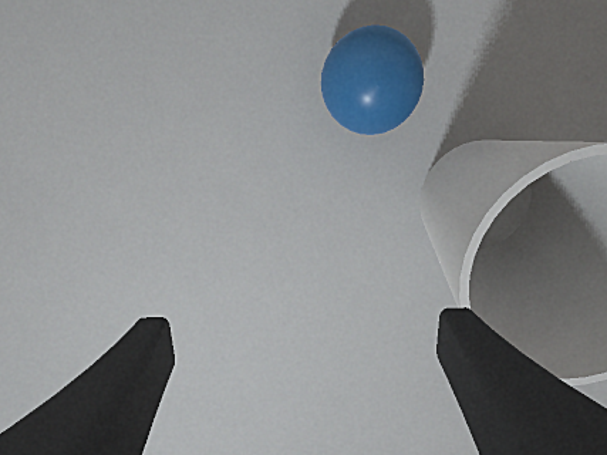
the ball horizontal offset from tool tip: 28 mm right
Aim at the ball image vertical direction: up
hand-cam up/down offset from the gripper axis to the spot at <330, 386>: 118 mm down
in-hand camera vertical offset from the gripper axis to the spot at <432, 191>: 3 mm up
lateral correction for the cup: right
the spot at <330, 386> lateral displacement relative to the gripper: 18 mm right
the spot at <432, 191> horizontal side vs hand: right
